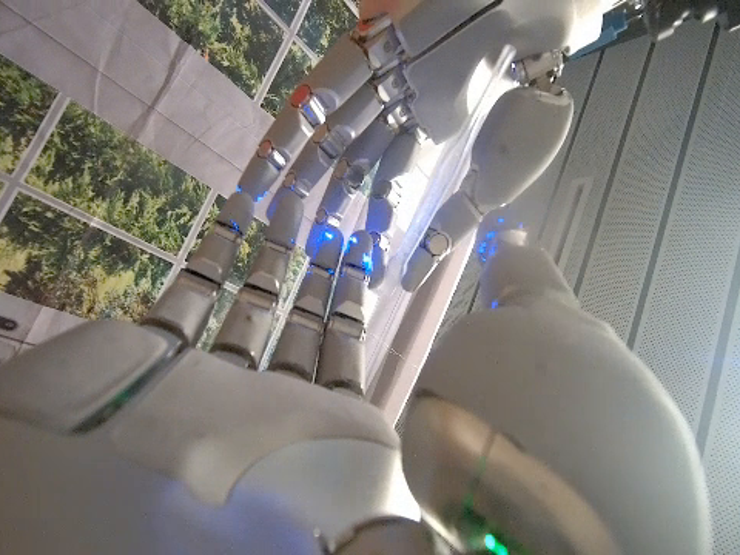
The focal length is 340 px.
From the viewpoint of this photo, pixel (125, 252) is 45.8 cm away.
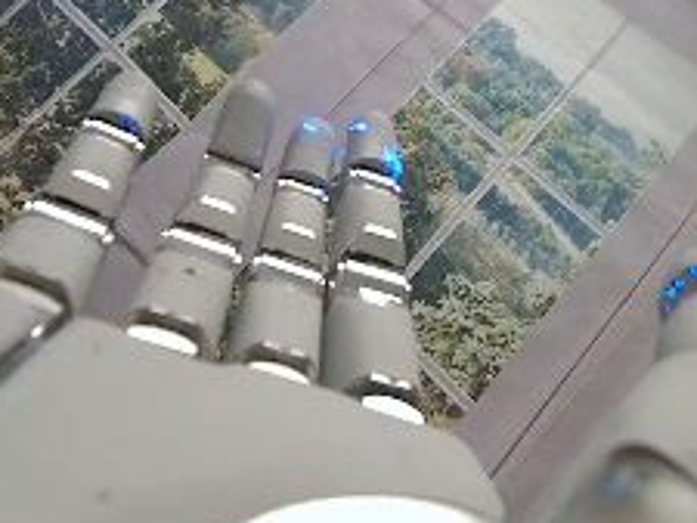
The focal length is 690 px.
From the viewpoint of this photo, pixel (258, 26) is 72.9 cm away.
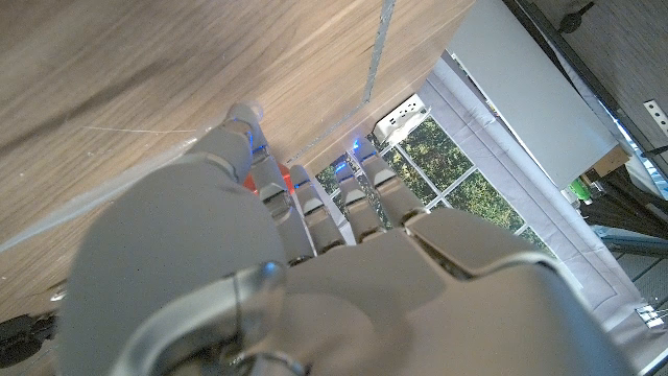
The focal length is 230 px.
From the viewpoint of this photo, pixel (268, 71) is 21.1 cm away.
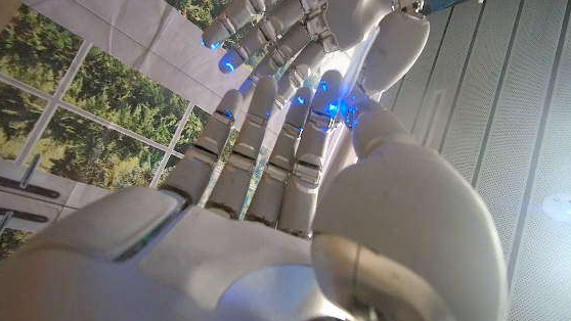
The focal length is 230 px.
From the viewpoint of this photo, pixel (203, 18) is 54.6 cm away.
